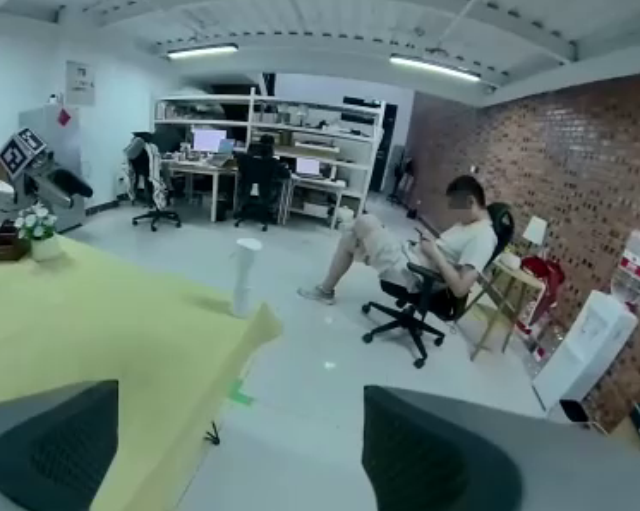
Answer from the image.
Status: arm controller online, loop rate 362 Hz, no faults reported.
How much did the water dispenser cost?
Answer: I can't tell the water dispenser's price from a photo.
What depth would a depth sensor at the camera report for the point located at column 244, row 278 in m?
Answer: 0.568 m
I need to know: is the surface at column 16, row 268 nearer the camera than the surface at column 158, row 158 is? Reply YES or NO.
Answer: YES
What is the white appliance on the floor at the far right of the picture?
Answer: It looks like a water dispenser.
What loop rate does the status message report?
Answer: The reported loop rate is 362 Hz.
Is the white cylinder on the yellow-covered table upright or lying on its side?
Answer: The white cylinder is standing upright.
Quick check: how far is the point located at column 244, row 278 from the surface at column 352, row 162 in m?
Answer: 4.230 m
